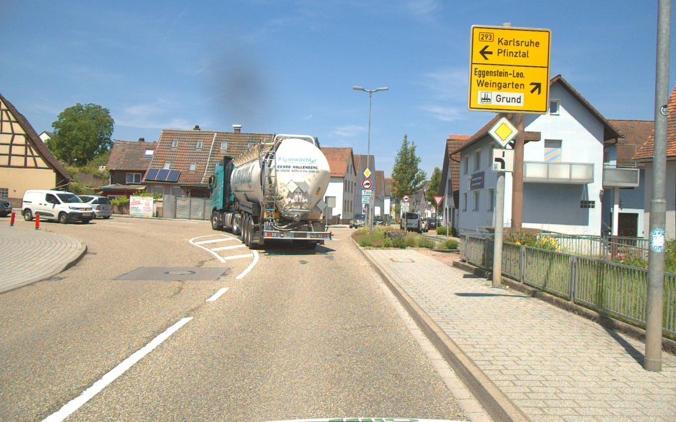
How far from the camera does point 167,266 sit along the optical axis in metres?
15.0

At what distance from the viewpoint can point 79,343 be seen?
6.44m

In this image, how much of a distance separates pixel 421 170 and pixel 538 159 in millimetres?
20230

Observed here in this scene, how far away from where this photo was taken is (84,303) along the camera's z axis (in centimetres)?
915

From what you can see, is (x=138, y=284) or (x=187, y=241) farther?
(x=187, y=241)

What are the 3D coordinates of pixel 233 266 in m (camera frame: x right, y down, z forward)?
(-2.92, 1.50, 15.19)

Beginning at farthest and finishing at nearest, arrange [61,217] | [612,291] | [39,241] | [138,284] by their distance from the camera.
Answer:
[61,217], [39,241], [138,284], [612,291]

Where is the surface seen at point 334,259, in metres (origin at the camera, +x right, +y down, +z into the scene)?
(-0.29, 1.53, 17.69)

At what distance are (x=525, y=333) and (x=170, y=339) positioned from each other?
13.5 ft

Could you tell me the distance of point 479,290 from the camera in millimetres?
10107

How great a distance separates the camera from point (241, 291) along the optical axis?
1072cm

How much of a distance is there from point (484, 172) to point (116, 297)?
28673mm

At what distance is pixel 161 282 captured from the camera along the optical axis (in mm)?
11912

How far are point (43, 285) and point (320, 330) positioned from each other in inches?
277

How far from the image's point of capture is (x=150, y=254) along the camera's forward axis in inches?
720

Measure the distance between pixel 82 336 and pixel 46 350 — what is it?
26.2 inches

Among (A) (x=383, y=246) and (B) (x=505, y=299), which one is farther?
(A) (x=383, y=246)

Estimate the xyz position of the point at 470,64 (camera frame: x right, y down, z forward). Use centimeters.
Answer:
(233, -251, 1045)

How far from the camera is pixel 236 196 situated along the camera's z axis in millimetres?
31170

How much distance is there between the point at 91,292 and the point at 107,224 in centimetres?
2669

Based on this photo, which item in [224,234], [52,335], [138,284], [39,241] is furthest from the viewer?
[224,234]

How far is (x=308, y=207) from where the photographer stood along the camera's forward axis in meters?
18.6

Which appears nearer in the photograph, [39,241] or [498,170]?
[498,170]
